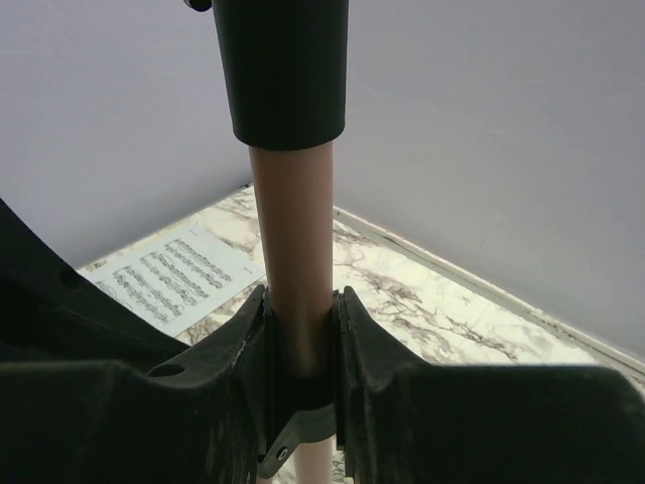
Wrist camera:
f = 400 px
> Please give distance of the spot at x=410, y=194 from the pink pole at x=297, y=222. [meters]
The distance is about 0.575 meters.
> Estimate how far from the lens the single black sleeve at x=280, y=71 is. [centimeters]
Looks like 7.2 centimeters.
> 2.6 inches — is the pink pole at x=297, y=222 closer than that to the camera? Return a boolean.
false
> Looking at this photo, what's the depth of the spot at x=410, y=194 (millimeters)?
Around 644 millimeters.
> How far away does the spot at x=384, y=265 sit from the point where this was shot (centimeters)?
It's about 64.0 centimeters away.
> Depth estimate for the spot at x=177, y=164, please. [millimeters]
It's 736 millimeters away.
